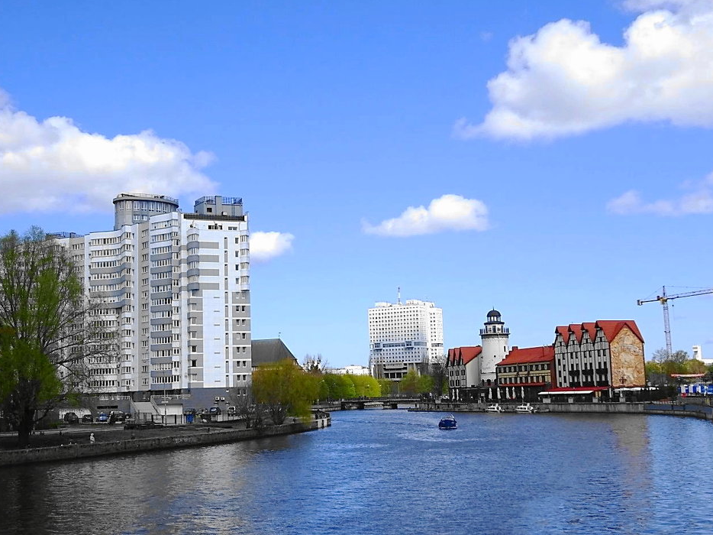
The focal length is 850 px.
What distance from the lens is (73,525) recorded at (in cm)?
4752

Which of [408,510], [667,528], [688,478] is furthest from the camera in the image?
[688,478]

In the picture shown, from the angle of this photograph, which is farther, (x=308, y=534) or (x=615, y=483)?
(x=615, y=483)

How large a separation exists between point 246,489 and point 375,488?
9.55 metres

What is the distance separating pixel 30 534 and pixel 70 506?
393 inches

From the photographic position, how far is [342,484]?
217 feet

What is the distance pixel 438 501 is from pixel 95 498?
23.5 meters

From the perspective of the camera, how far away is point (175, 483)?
219ft

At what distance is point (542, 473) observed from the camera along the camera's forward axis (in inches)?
2716

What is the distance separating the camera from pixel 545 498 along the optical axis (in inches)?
2183

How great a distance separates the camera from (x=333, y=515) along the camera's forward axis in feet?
168

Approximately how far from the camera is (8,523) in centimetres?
4784

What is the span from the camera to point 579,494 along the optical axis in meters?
56.5

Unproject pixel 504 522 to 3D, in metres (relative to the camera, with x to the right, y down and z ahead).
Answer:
(8.21, 14.09, 47.12)

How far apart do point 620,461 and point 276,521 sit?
39349 millimetres

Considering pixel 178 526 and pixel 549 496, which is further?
pixel 549 496

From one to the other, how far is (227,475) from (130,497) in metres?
15.1

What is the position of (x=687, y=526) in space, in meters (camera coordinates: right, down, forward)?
(16.99, 13.28, 43.96)

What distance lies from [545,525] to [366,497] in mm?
15956

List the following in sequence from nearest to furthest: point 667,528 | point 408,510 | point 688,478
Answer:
1. point 667,528
2. point 408,510
3. point 688,478

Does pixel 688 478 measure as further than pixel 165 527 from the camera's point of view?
Yes

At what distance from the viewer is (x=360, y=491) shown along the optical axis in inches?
2445

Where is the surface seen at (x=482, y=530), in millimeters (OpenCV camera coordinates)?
(6689, 13906, 45112)
